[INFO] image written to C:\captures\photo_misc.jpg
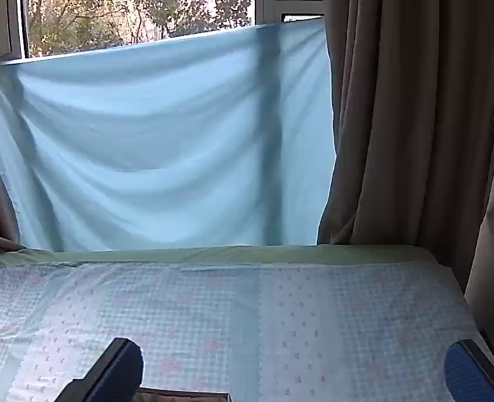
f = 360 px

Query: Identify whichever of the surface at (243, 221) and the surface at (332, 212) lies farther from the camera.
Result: the surface at (243, 221)
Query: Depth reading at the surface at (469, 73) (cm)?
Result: approximately 77.3 cm
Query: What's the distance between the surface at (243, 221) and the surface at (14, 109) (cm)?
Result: approximately 99.2 cm
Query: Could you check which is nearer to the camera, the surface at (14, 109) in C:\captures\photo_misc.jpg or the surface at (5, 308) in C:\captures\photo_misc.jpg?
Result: the surface at (5, 308) in C:\captures\photo_misc.jpg
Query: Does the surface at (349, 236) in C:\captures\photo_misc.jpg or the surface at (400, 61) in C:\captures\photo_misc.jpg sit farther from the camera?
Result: the surface at (349, 236) in C:\captures\photo_misc.jpg
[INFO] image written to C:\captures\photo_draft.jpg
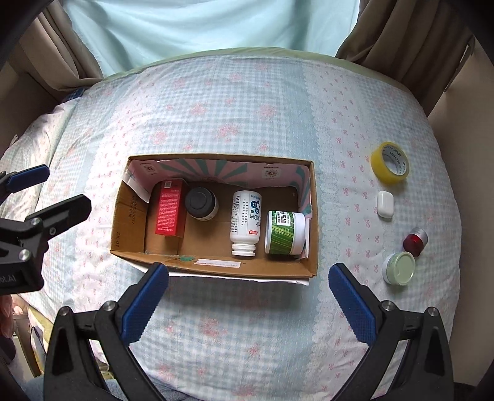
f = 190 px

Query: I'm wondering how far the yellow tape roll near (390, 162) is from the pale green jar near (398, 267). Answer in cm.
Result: approximately 25.2 cm
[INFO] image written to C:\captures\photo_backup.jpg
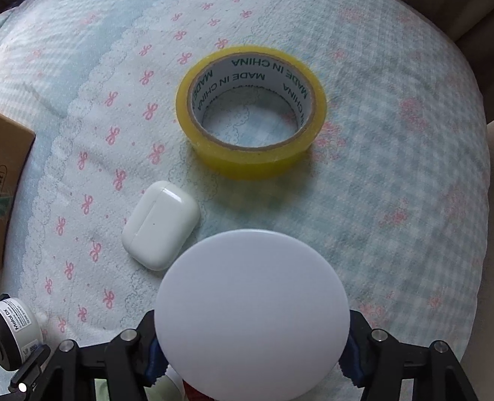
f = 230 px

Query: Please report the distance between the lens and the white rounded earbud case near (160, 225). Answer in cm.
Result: approximately 14.2 cm
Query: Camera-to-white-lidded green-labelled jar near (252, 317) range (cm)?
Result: approximately 6.4 cm
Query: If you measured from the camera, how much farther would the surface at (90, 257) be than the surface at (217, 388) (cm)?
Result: approximately 9.2 cm
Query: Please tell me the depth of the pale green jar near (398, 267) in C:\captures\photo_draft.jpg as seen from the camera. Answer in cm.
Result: approximately 26.8 cm
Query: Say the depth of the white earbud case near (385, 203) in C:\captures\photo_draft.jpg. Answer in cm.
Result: approximately 31.9 cm
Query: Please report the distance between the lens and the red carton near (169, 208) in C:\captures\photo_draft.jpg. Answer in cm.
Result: approximately 31.4 cm
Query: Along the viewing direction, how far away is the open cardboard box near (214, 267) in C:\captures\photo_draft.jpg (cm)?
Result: approximately 24.6 cm
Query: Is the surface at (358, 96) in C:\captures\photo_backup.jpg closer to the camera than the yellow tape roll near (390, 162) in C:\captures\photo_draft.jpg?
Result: yes
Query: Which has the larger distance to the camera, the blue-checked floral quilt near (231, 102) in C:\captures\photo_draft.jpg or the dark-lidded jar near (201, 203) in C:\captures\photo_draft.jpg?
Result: the blue-checked floral quilt
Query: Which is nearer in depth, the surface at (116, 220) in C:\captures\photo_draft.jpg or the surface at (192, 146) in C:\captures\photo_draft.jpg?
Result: the surface at (116, 220) in C:\captures\photo_draft.jpg
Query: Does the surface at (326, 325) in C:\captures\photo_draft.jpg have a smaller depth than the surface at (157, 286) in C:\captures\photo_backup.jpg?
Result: no
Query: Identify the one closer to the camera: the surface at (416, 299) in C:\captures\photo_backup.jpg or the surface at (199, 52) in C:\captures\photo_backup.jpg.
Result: the surface at (416, 299) in C:\captures\photo_backup.jpg
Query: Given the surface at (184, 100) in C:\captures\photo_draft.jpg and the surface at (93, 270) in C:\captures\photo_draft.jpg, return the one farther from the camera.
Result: the surface at (184, 100) in C:\captures\photo_draft.jpg
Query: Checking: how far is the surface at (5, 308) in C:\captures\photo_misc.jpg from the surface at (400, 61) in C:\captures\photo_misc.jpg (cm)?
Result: approximately 128.8 cm
